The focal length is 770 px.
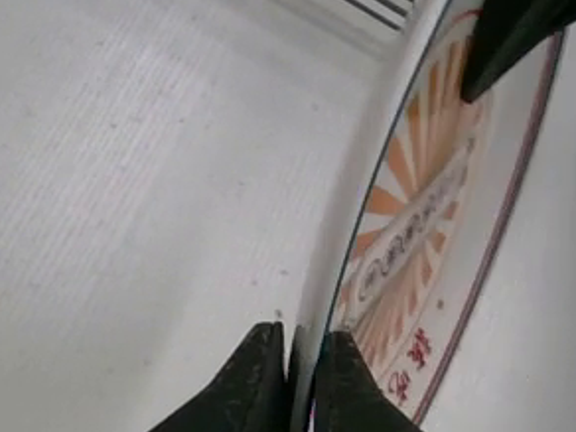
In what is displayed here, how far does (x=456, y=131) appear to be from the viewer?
0.20 m

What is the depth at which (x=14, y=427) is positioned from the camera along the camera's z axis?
405 millimetres

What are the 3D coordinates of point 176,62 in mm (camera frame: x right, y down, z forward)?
(-65, -90, 466)

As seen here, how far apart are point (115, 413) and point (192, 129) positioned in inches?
6.57

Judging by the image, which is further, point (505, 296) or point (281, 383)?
point (505, 296)

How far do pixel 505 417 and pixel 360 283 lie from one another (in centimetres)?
33.9

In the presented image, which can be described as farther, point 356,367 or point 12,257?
point 12,257

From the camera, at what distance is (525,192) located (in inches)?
19.62

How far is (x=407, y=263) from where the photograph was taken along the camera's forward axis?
192 millimetres

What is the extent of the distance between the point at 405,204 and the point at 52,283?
0.962 feet

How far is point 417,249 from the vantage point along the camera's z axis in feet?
0.65

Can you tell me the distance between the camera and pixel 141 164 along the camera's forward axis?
1.471 feet

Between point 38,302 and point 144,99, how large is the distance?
130mm

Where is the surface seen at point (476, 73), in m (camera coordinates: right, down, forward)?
(0.049, -0.037, 0.201)

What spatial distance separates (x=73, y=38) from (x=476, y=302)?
286mm

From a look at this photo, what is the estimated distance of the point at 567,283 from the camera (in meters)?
0.49

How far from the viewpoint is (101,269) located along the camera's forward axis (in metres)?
0.43

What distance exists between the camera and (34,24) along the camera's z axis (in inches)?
17.80

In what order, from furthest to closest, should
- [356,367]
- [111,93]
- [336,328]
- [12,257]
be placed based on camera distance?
[111,93], [12,257], [336,328], [356,367]

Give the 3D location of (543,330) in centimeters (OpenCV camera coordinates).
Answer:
(16.4, 7.3, 48.2)

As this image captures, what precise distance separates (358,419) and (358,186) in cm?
6.1

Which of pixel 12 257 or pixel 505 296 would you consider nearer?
pixel 12 257

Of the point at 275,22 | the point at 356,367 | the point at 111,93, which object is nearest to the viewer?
the point at 356,367
